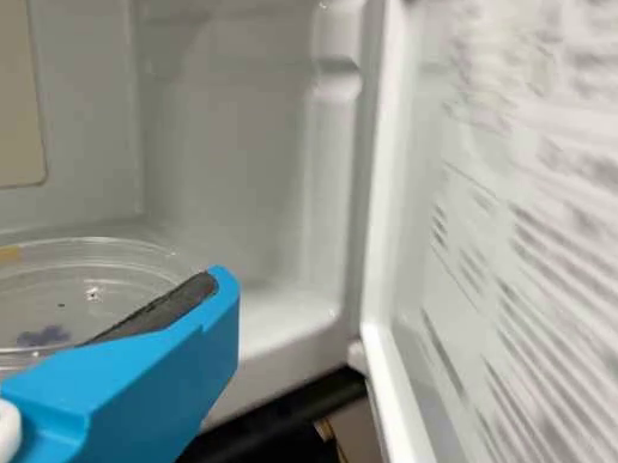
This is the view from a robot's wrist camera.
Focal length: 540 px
Query: Camera distance of the point at <94, 230>? Tell me briefly.
Result: 43.8 cm.
Query: Estimate the camera's range to the point at <71, 198>. Tell me briefly.
Result: Estimated at 43.7 cm.
Query: Please tell me the depth of the point at <110, 67> as seen from the camera. Answer in a sentence.
Result: I'd estimate 43.0 cm.
Query: Tell me the distance from the viewpoint to the point at <96, 177>. Tell me briefly.
Result: Maybe 44.6 cm.
Query: Where along the depth axis is the point at <32, 190>, counting from the camera? Answer in a sentence.
Result: It's about 41.9 cm away.
Query: What's the camera's distance to the point at <13, 116>? Tell me briefly.
Result: Maybe 39.6 cm.
Query: What's the camera depth reading for the point at <108, 86>? Tell me briefly.
Result: About 43.3 cm from the camera.
